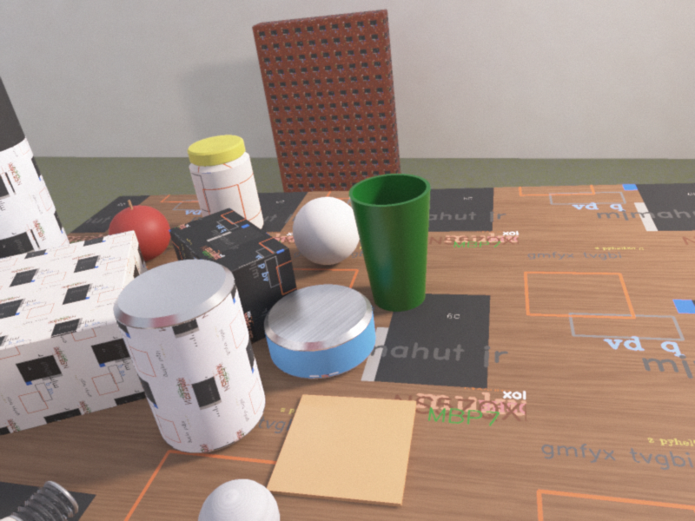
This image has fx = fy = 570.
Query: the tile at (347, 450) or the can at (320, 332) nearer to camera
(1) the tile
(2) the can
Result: 1
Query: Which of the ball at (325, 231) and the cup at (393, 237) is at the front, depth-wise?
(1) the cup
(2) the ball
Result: 1
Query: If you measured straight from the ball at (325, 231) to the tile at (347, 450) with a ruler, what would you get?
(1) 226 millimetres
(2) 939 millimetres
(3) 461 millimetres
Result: 1
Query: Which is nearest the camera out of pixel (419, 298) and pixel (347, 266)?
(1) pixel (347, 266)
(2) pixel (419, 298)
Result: 2
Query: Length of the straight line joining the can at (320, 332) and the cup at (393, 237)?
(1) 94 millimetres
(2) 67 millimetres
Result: 1
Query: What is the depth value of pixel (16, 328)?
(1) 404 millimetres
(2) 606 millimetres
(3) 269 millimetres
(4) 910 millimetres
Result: 1
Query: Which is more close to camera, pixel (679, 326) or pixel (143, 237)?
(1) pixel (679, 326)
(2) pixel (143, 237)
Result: 1
